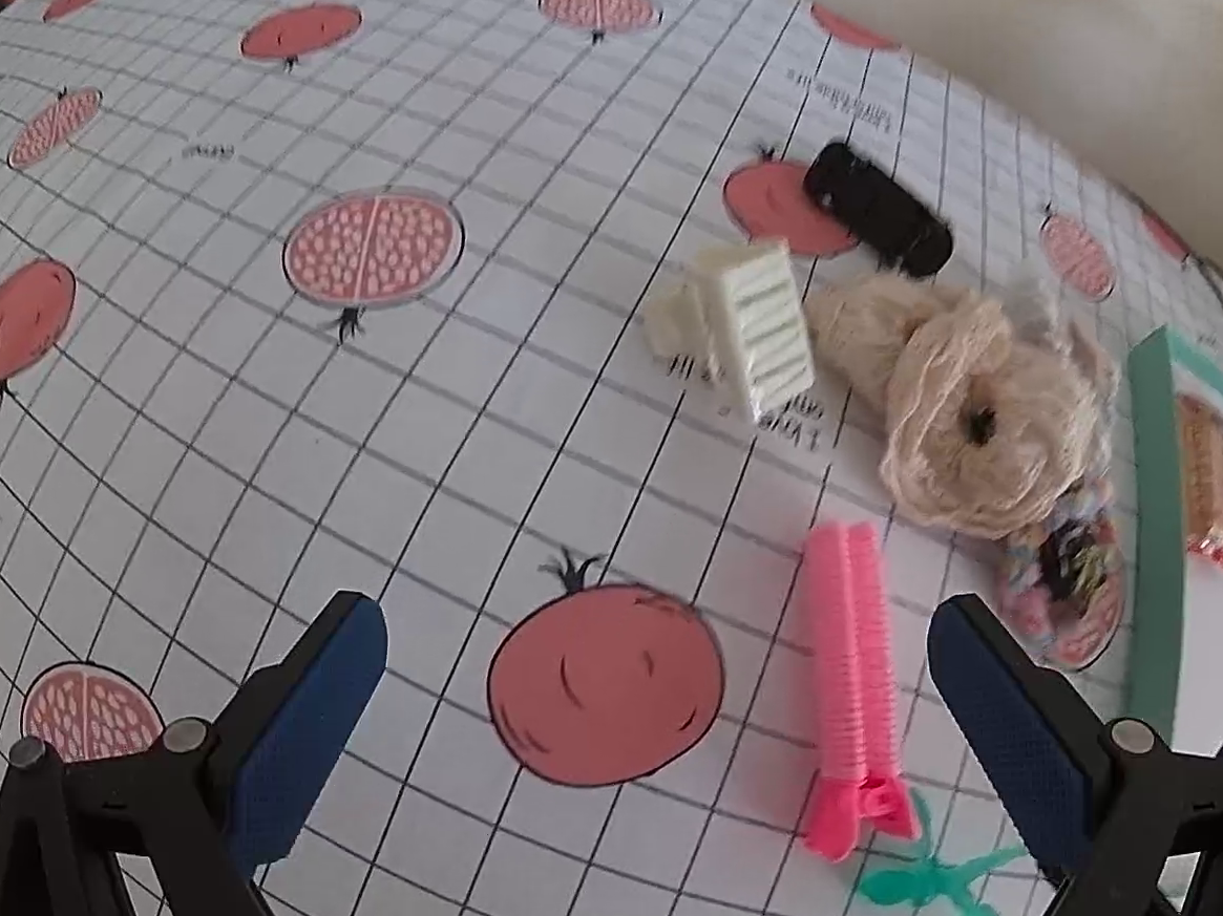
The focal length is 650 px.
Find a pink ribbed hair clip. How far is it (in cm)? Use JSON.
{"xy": [863, 785], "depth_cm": 15.8}
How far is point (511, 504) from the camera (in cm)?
19.2
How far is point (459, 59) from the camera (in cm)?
27.6
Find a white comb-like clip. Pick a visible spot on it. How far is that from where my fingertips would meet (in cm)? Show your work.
Where the fingertips would meet: pixel (654, 581), depth ≈ 13.1 cm
White comb-like clip: pixel (735, 316), depth ≈ 18.3 cm
Ahead = object depth - fingertip depth = 18.3 - 13.1 = 5.2 cm
Right of the fingertips ≈ 2.3 cm
Down from the fingertips ≈ -6.3 cm
Total distance = √(ahead² + right² + down²) = √(5.2² + 2.3² + (-6.3)²) = 8.5 cm
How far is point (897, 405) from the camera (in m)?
0.21
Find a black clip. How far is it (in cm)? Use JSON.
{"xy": [851, 188], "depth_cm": 26.1}
